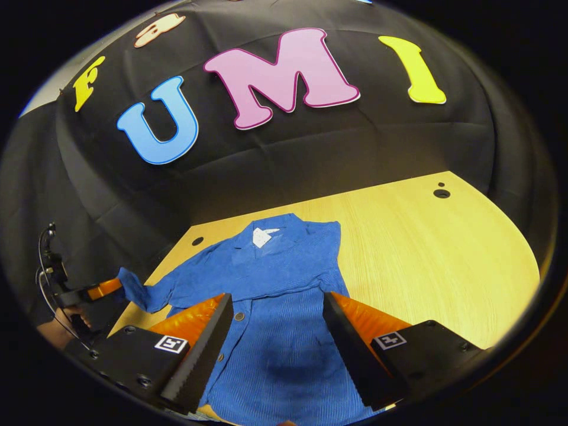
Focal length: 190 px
Judge whether the spot at pixel (272, 264) lies more than 20 cm away from the camera. Answer yes or no.
yes
i need the depth for the spot at pixel (302, 233)
Answer in cm.
I'd say 48.5 cm.
Give a pixel on a blue jacket, and its distance along the optical axis in cm.
(270, 284), 35.9 cm
Is a wooden counter visible? Answer yes or no.
yes
